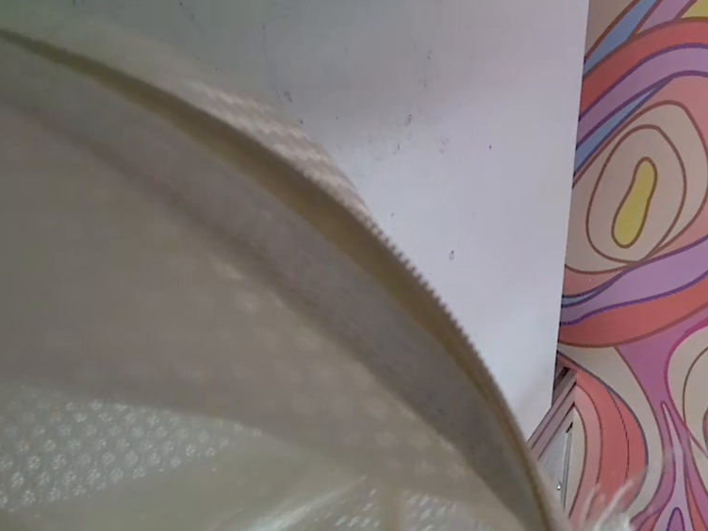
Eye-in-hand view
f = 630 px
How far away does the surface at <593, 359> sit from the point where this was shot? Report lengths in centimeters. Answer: 68.9 cm
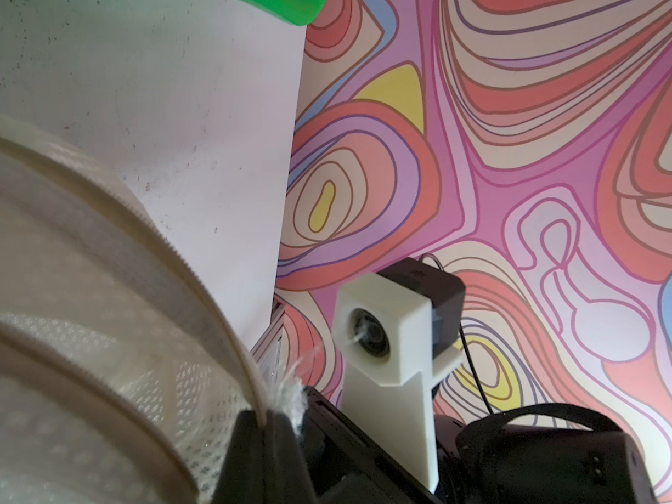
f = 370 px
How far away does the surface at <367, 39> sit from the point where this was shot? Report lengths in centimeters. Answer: 54.8 cm
